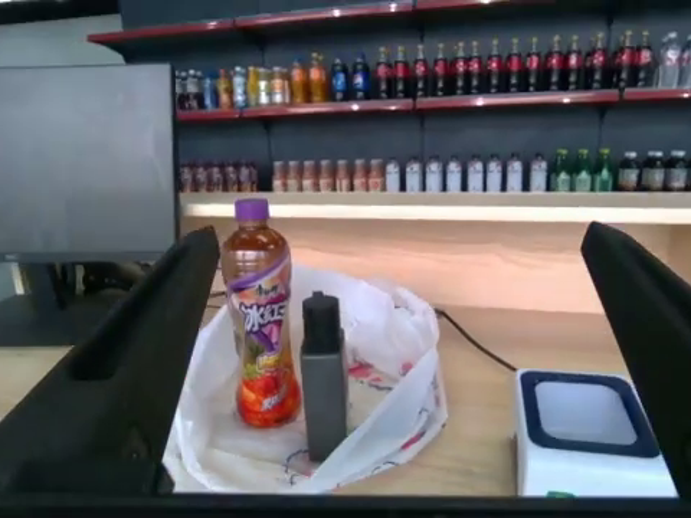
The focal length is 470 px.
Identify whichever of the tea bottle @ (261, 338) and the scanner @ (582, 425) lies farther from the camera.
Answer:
I think the tea bottle.
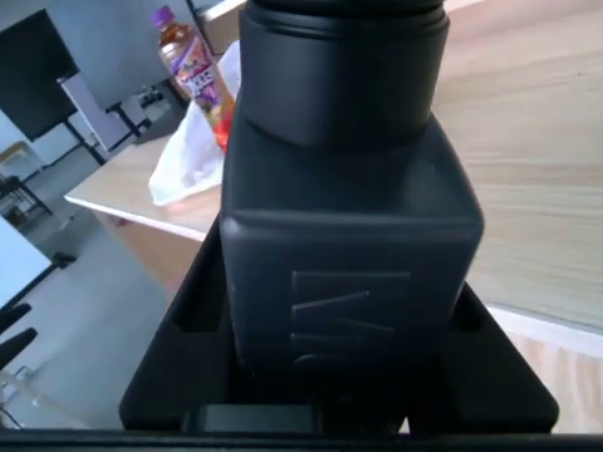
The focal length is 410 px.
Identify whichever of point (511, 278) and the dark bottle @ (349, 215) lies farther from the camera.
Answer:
I think point (511, 278).
